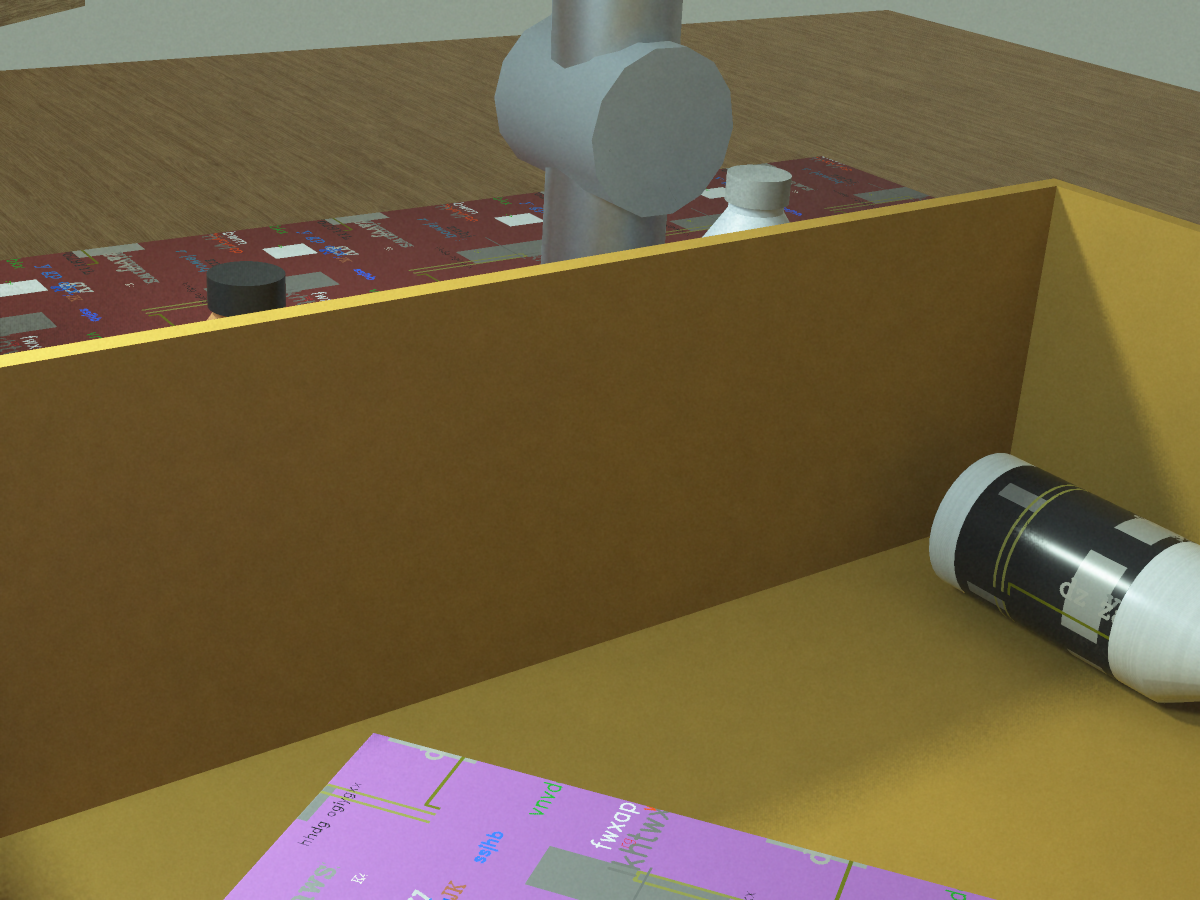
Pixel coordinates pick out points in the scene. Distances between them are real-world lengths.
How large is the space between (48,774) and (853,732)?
11.68 inches

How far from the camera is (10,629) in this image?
21.66 inches

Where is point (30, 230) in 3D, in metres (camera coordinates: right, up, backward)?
(-1.174, 0.453, -3.551)

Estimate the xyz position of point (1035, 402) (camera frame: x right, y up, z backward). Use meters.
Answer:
(0.208, 0.023, -0.822)

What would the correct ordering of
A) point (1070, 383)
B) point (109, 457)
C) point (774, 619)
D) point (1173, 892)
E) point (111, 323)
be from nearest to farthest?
point (109, 457), point (1173, 892), point (774, 619), point (1070, 383), point (111, 323)

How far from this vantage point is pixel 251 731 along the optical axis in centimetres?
62.4

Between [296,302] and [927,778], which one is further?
[296,302]

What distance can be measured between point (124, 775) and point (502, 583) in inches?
6.25

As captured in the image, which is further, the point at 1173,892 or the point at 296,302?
the point at 296,302

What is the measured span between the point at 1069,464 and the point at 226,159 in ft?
11.74

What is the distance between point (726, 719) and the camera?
2.196 feet

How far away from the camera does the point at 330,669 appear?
635 millimetres

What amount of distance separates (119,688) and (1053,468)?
45.3 cm

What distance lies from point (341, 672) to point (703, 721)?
14.1 cm

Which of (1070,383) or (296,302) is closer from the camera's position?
(1070,383)

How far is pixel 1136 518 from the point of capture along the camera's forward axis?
2.328ft

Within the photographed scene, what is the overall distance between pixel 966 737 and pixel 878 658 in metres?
0.06

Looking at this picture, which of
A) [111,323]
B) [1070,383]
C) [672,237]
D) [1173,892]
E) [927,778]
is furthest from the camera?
[672,237]

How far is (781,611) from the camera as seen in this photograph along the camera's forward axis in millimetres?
750

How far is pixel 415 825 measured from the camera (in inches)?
19.76

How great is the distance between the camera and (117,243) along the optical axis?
3.51m

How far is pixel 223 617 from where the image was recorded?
59.8cm

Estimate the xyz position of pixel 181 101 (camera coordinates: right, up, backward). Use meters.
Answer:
(-1.127, 0.938, -4.637)
